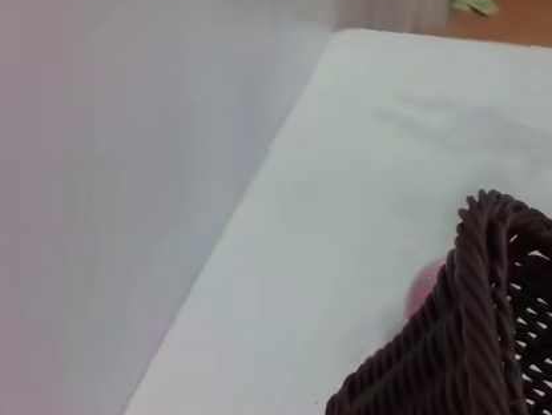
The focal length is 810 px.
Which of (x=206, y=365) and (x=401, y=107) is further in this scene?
(x=401, y=107)

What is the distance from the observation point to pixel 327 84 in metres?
0.84

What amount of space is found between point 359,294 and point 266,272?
0.239 ft

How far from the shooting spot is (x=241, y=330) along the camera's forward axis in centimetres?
56.2

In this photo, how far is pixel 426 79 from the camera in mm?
851

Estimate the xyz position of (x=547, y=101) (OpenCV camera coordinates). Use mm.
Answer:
(276, -108, 820)

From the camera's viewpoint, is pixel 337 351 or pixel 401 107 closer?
pixel 337 351

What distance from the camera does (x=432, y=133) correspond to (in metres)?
0.77

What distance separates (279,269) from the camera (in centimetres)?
61.3

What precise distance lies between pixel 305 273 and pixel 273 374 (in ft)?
0.33

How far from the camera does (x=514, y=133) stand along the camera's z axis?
2.530 ft

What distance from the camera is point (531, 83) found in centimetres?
84.9

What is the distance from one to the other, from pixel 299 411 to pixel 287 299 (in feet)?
0.33

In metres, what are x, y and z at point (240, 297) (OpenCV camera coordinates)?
(-0.026, 0.065, 0.589)

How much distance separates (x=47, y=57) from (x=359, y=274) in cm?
32.0

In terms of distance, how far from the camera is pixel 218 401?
51.4cm
